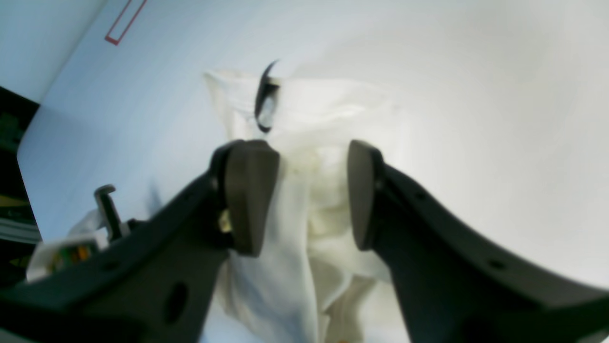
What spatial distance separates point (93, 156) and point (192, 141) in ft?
0.812

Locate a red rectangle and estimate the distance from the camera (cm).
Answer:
[125,21], 58.5 cm

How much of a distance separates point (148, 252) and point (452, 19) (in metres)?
0.299

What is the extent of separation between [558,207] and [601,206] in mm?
21

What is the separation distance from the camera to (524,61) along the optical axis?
0.205m

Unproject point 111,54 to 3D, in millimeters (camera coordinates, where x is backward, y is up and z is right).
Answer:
(-563, 255, -422)

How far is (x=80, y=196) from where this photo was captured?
1.424 ft

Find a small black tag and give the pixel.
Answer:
[260, 97]

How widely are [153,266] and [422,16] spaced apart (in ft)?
0.998

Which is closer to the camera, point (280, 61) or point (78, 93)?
point (280, 61)

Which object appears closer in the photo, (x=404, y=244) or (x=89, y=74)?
(x=404, y=244)

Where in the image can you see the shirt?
(305, 224)

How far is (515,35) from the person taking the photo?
214 millimetres

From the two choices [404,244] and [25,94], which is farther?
[25,94]

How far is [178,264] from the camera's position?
0.224ft

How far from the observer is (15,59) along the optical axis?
2.068ft

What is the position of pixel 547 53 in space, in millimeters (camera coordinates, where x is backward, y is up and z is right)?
(-199, 92, 188)

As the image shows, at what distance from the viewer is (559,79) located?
0.190 m

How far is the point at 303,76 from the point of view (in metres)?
0.299

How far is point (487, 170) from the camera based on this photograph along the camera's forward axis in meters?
0.193
